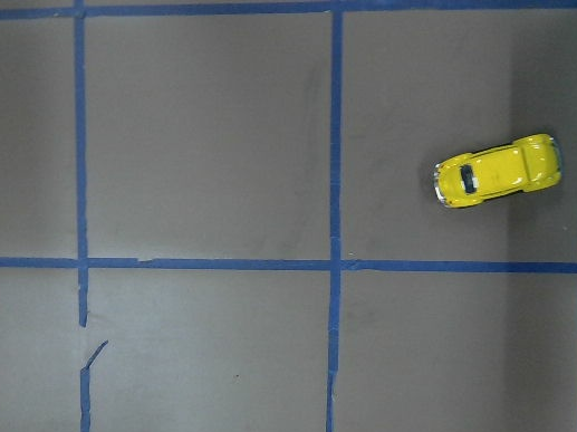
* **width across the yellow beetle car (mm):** 41
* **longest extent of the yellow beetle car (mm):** 114
